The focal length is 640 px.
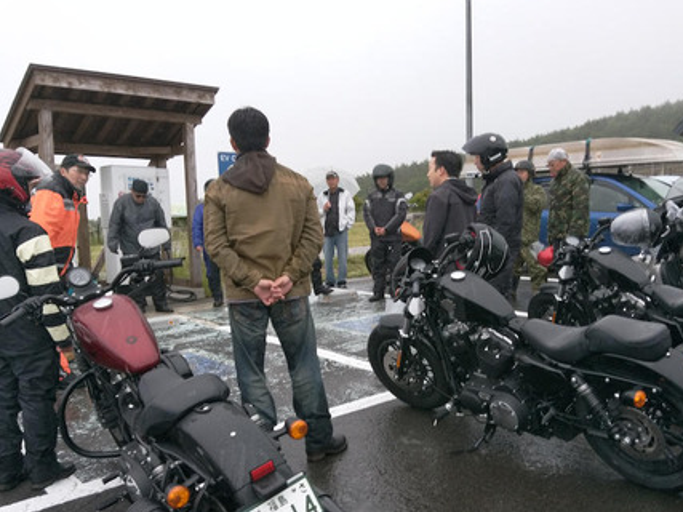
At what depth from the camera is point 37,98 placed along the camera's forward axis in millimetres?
8493

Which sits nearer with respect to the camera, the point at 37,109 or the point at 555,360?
the point at 555,360

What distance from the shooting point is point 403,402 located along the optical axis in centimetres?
451

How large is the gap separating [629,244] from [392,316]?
1.96 m

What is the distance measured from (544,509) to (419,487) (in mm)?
644

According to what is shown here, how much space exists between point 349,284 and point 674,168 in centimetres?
1706

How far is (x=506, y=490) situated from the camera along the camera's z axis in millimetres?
3200

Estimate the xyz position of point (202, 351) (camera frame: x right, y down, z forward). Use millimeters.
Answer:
(-1395, 961, 6417)

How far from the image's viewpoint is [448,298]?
12.6ft

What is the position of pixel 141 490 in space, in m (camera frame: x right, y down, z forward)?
(-0.76, 0.89, 2.40)

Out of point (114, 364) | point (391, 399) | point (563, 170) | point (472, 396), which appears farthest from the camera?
point (563, 170)

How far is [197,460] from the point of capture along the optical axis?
7.45 feet

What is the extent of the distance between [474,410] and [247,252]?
151cm

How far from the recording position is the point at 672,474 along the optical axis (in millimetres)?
2982

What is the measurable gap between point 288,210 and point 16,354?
5.35ft

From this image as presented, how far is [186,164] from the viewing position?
1003 cm

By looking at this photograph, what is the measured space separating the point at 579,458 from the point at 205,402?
2.26 meters

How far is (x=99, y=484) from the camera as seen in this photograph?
3.52 metres

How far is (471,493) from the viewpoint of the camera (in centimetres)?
319

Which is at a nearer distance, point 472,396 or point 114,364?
point 114,364

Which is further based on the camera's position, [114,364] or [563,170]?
[563,170]

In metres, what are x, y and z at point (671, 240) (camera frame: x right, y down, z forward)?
(2.56, -0.12, 4.93)

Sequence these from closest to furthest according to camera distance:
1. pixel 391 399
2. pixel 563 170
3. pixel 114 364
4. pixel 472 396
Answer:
pixel 114 364 < pixel 472 396 < pixel 391 399 < pixel 563 170
